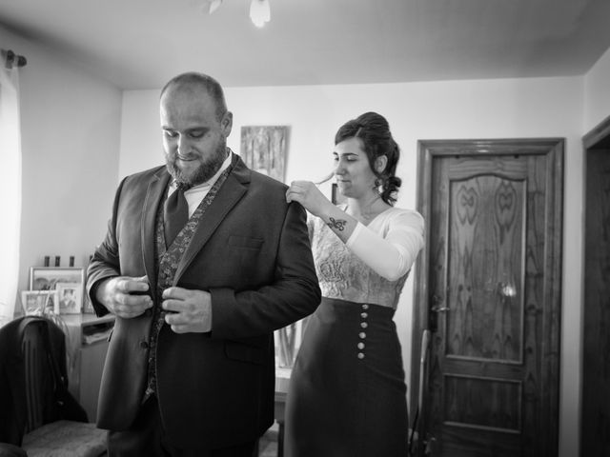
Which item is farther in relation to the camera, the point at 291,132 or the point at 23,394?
the point at 291,132

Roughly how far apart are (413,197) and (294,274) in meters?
3.02

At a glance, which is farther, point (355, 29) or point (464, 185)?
point (464, 185)

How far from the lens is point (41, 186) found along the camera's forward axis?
12.1ft

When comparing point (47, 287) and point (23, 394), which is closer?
point (23, 394)

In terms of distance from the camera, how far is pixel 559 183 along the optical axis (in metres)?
3.88

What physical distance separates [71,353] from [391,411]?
7.92 ft

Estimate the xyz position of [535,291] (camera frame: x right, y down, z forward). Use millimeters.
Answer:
(1786, 492, 3965)

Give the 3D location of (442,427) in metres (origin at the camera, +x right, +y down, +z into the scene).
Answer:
(1.09, 1.58, 4.06)

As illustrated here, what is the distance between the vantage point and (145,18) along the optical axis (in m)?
3.11

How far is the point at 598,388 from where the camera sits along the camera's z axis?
3578mm

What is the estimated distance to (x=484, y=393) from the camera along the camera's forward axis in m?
4.01

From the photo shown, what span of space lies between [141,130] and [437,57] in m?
2.70

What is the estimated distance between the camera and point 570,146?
3871mm

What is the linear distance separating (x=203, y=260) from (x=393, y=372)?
0.82m

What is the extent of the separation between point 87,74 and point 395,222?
11.2 feet

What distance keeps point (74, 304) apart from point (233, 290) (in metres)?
2.96

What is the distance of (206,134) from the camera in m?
1.30

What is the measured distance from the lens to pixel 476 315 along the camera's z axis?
4062 millimetres

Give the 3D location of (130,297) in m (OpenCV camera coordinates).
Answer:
(-0.40, 0.16, 1.17)

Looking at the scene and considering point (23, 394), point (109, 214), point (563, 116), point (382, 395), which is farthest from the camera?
point (109, 214)

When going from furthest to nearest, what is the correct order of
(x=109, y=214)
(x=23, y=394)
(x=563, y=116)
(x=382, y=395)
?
(x=109, y=214) > (x=563, y=116) > (x=23, y=394) > (x=382, y=395)

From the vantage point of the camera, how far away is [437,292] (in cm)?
412
